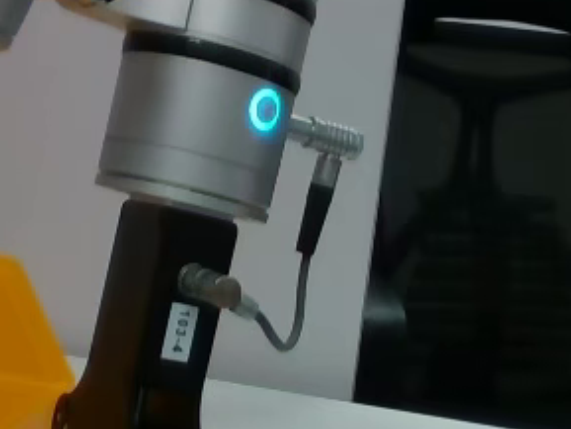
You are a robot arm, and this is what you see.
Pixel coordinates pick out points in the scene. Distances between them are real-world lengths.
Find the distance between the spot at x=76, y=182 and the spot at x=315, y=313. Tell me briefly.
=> Roughly 195 mm in a straight line.
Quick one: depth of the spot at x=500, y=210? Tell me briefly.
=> Around 1867 mm.
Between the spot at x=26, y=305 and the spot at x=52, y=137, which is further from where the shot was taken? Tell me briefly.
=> The spot at x=52, y=137.
